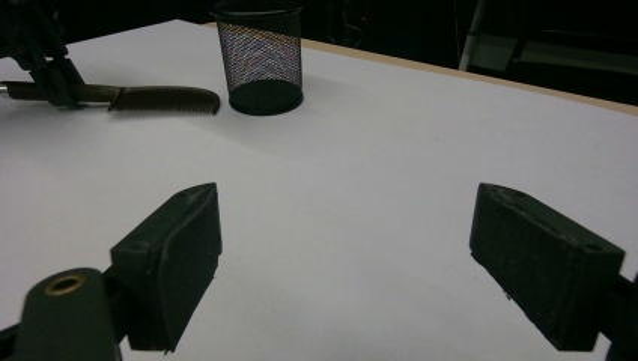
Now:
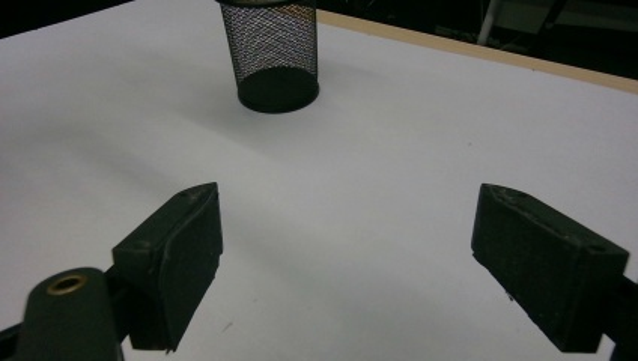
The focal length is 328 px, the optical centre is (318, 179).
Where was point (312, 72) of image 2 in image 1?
[297, 84]
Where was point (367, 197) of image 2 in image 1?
[346, 181]
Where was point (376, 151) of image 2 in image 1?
[355, 145]
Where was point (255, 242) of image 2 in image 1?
[243, 216]
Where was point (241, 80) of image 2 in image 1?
[232, 89]
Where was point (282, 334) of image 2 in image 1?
[267, 287]
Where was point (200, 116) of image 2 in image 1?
[195, 119]
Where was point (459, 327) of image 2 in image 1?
[427, 279]
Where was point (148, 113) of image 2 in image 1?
[146, 116]
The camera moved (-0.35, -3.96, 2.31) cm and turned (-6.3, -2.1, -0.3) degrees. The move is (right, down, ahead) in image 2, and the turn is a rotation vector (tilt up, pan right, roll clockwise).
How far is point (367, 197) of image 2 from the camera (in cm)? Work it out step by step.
In image 1: (346, 181)
Lens distortion: small
Corrected for the turn = (346, 181) rotated by (6.3, 2.1, 0.3) degrees = (358, 145)
Shift in y = 145 - 197 = -52 px
Pixels from centre = 145 - 179 = -34 px
Depth = (focal length · move down - pixels from centre · move ahead) / shift = (328 · (-3.96) - (-34) · 2.31) / (-52) = (-1298.88 - (-78.54)) / (-52) = -1220.34 / (-52) = 23.5 cm
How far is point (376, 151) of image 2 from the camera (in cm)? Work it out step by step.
In image 1: (355, 145)
Lens distortion: small
Corrected for the turn = (355, 145) rotated by (6.3, 2.1, 0.3) degrees = (368, 108)
Shift in y = 108 - 151 = -43 px
Pixels from centre = 108 - 179 = -71 px
Depth = (focal length · move down - pixels from centre · move ahead) / shift = (328 · (-3.96) - (-71) · 2.31) / (-43) = (-1298.88 - (-164.01)) / (-43) = -1134.87 / (-43) = 26.4 cm
